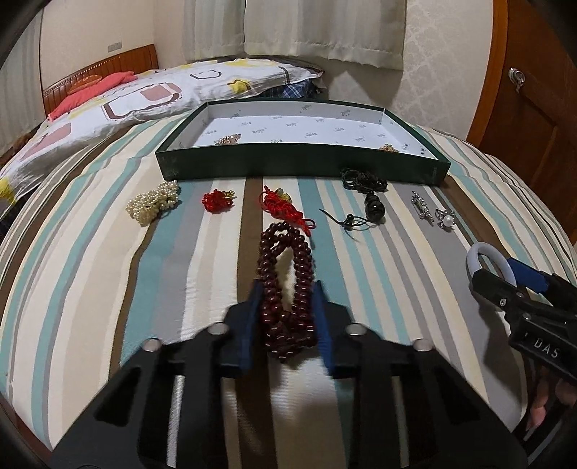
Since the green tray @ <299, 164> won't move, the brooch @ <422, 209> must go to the left in the image to meet it.
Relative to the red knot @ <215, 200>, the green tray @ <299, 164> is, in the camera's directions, 0.070 m to the right, 0.040 m up and 0.036 m forward.
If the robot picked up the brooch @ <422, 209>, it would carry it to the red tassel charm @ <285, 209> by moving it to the left in the frame.
